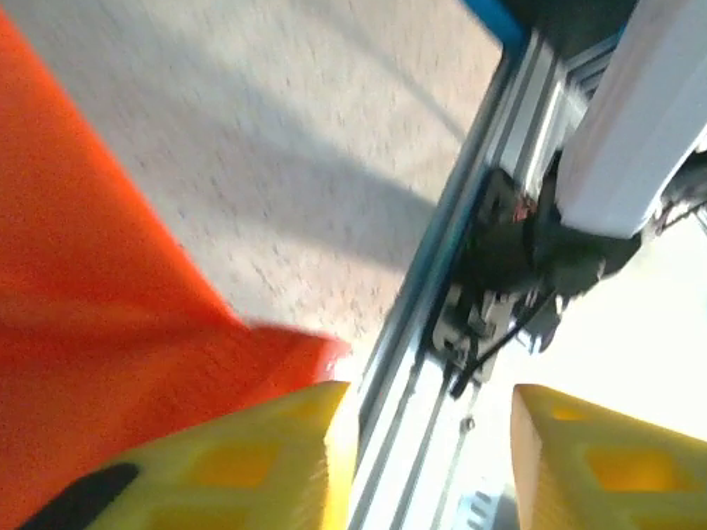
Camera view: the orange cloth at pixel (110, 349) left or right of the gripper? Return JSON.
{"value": "left"}
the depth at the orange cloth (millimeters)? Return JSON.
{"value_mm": 273}
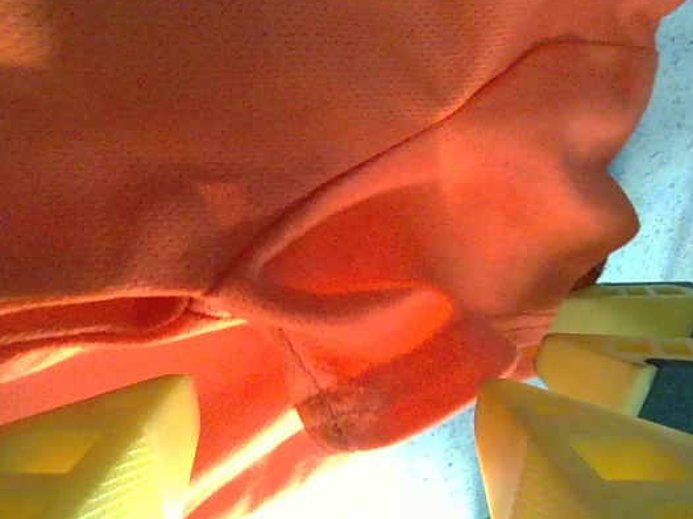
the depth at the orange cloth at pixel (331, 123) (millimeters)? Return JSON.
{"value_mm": 104}
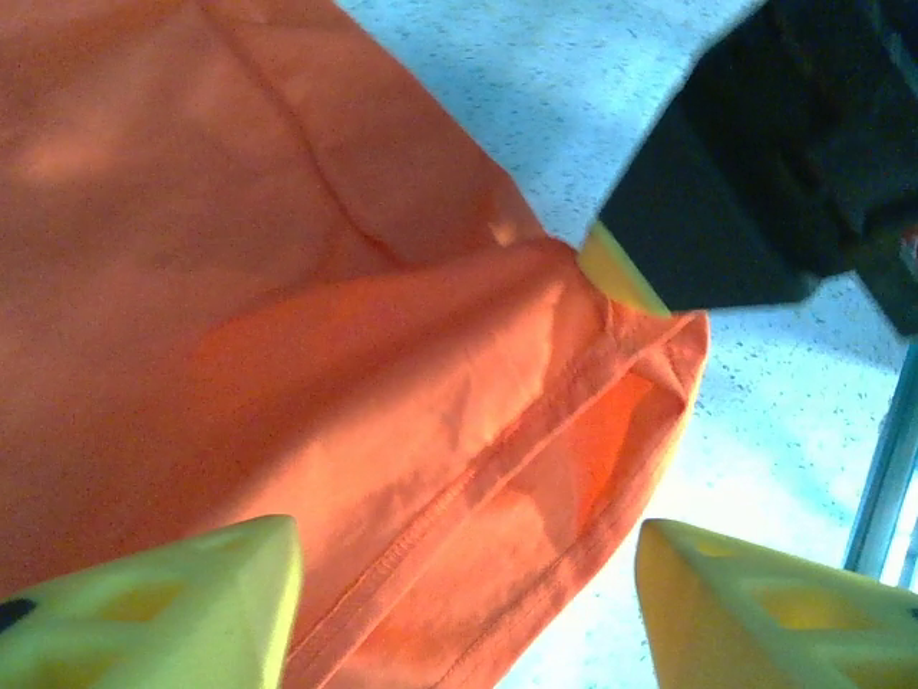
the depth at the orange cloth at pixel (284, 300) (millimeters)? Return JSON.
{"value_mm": 258}
